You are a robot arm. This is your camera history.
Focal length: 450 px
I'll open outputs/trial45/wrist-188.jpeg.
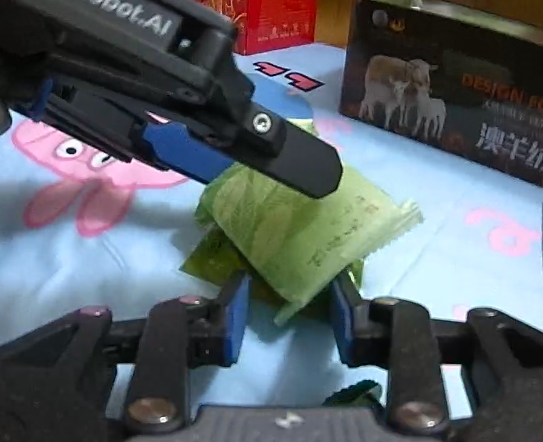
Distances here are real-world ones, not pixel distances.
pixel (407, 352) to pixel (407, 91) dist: 22.9 cm.
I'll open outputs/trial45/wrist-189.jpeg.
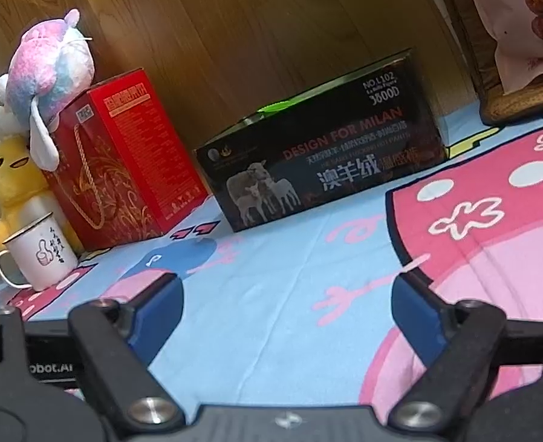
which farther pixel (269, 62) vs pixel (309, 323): Pixel (269, 62).
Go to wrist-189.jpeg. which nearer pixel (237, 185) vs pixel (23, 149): Pixel (237, 185).
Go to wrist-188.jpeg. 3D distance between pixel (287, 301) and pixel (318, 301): 2.0 cm.
